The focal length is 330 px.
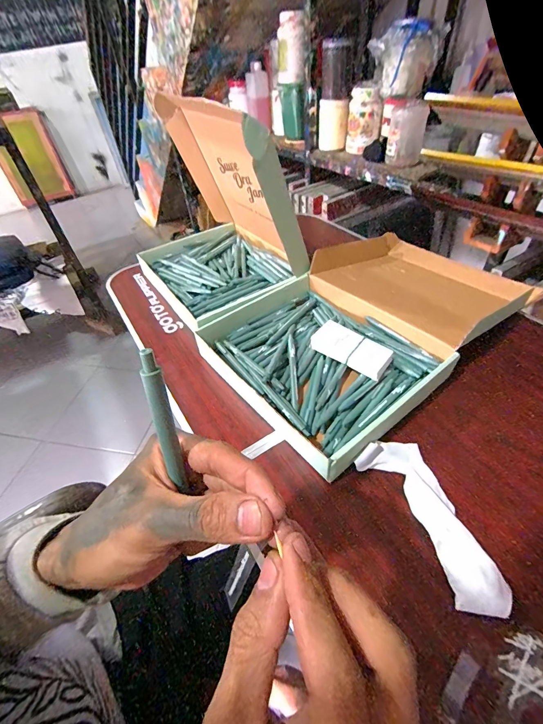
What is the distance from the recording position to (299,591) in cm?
13.2

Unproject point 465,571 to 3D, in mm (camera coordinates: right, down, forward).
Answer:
(185, 200, 312)

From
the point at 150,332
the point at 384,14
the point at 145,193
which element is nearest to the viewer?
the point at 150,332

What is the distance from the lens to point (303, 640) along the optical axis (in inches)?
4.79

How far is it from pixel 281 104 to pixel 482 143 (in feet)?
2.33

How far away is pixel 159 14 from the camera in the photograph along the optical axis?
42.24 inches

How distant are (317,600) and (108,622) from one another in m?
0.44

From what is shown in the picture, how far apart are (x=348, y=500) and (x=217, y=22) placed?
4.551ft

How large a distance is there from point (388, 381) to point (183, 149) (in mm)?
646

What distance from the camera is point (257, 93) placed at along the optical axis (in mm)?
1214

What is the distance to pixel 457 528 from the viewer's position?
1.113ft

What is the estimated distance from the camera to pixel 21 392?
1511 mm

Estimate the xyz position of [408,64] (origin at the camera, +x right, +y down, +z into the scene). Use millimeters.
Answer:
(326, -708, 777)

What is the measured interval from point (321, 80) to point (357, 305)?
0.83 m

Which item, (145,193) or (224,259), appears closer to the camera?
(224,259)

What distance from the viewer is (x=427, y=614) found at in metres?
0.30

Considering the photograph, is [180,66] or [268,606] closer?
[268,606]

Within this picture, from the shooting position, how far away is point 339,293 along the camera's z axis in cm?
59.2

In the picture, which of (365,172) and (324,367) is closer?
(324,367)

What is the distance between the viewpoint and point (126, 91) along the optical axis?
1.87 m

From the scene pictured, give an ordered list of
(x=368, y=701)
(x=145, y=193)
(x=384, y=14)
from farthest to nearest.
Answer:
(x=145, y=193), (x=384, y=14), (x=368, y=701)

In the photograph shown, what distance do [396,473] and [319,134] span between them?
43.79 inches

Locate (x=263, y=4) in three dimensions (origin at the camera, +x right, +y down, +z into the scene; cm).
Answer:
(-2.6, -111.3, 101.7)
